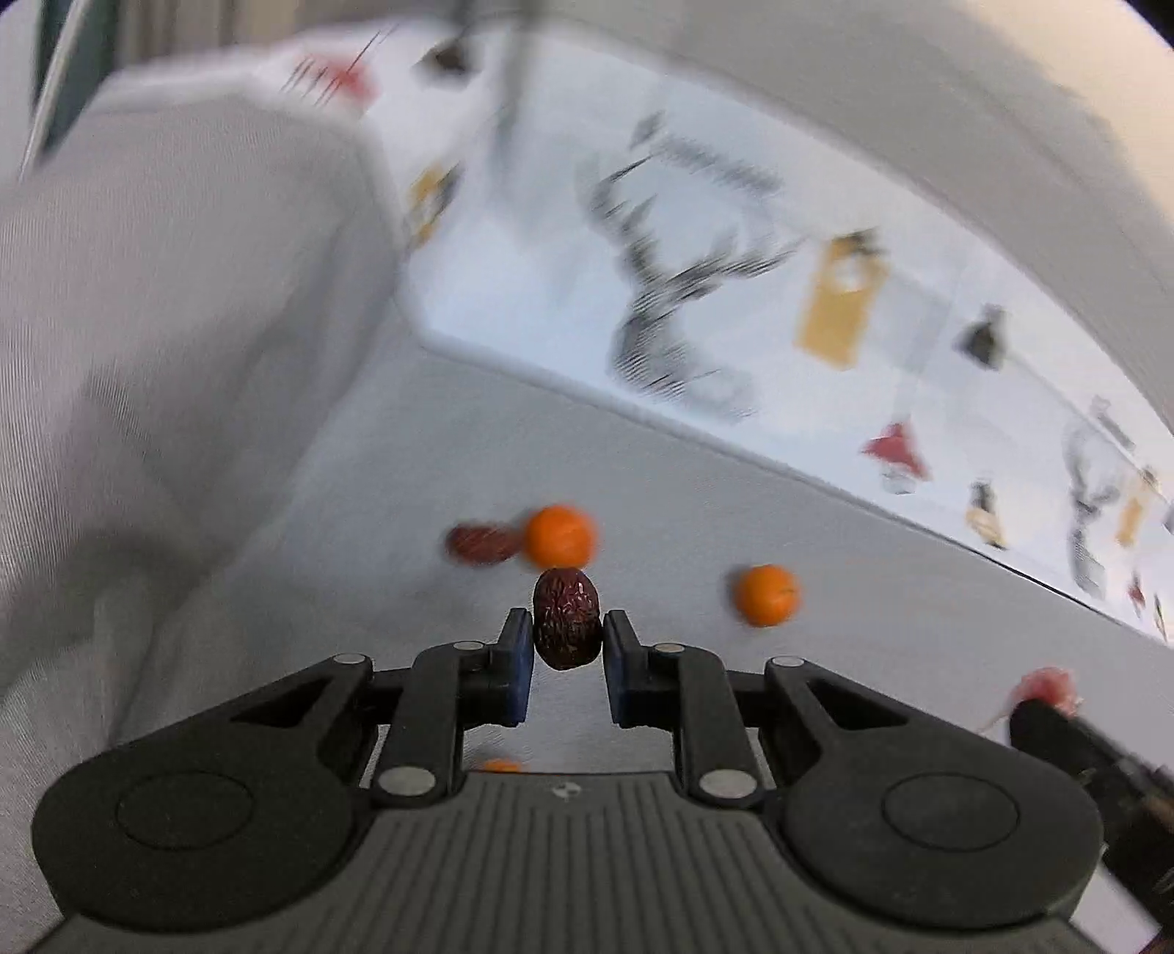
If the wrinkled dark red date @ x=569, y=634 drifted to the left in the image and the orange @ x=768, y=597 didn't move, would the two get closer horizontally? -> No
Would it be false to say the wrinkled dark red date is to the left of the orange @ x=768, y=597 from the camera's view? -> No
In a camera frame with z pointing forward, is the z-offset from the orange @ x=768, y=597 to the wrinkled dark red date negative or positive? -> Negative
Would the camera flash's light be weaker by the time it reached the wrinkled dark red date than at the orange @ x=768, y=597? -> No
